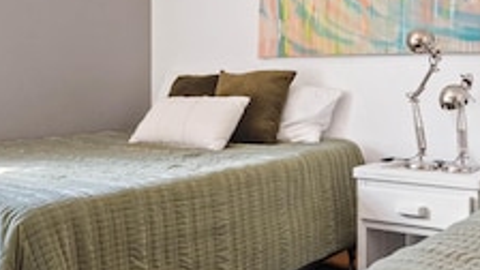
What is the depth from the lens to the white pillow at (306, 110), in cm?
298.0
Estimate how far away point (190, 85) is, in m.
3.209
